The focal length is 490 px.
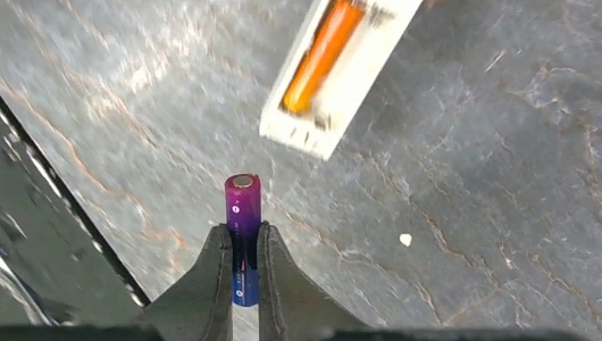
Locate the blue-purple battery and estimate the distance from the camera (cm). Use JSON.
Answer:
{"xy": [242, 202], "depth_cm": 13.3}

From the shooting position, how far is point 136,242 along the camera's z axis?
0.290 m

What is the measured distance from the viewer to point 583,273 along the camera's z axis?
0.272 metres

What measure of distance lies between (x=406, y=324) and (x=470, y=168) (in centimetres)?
9.5

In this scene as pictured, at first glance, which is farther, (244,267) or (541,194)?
(541,194)

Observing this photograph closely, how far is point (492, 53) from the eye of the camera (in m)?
0.256

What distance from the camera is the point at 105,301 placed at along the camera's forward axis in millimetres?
297

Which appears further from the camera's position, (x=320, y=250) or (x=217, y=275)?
(x=320, y=250)

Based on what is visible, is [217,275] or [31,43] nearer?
[217,275]

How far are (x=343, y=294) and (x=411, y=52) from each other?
0.453 feet

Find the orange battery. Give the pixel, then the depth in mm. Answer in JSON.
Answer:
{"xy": [320, 53], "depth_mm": 168}

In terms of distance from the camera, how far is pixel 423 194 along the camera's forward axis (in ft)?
0.889

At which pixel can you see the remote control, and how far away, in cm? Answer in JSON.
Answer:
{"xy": [364, 1], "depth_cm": 16.0}

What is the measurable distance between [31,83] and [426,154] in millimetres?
230

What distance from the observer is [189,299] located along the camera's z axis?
0.282ft

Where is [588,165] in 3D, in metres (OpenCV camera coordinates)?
(0.144, -0.002, 0.262)

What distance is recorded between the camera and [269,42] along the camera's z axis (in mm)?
262

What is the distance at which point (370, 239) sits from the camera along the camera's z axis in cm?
27.8

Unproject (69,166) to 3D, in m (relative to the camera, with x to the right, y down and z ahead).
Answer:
(-0.140, -0.002, 0.284)

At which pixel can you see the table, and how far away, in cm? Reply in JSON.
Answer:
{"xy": [568, 189], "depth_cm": 26.5}

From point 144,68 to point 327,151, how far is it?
13.6cm
